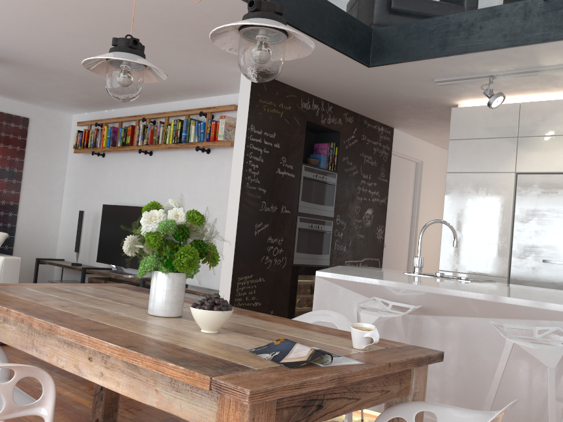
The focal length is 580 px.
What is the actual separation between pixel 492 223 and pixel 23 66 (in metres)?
4.68

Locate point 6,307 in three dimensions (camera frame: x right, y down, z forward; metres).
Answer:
(-0.97, 0.34, 2.05)

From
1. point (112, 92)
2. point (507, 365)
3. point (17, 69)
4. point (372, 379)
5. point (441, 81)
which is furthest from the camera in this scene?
point (17, 69)

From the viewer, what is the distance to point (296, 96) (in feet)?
18.1

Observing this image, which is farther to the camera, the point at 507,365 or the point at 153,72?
the point at 507,365

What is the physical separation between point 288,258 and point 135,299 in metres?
3.00

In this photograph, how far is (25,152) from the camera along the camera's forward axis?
7600 millimetres

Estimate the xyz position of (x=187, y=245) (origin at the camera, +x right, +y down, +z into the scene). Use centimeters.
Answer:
(-37, 14, 230)

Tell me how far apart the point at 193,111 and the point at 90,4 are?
7.55 ft

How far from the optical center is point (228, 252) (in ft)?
16.5

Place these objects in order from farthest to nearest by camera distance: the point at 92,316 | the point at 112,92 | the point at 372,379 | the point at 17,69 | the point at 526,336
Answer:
the point at 17,69 → the point at 526,336 → the point at 112,92 → the point at 92,316 → the point at 372,379

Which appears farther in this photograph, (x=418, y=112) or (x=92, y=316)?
(x=418, y=112)

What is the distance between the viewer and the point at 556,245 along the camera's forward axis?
472 cm

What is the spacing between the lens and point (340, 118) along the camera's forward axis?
19.9 ft

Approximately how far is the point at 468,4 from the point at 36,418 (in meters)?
3.74

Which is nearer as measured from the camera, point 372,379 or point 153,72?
point 372,379

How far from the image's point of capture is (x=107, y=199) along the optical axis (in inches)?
287

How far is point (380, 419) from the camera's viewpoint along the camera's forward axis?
6.26ft

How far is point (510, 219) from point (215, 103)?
10.4 feet

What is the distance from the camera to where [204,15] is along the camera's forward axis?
12.7 ft

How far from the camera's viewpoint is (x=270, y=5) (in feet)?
6.51

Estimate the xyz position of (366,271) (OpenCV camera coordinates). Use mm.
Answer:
(595, 421, 4044)

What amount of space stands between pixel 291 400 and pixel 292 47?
4.17 ft
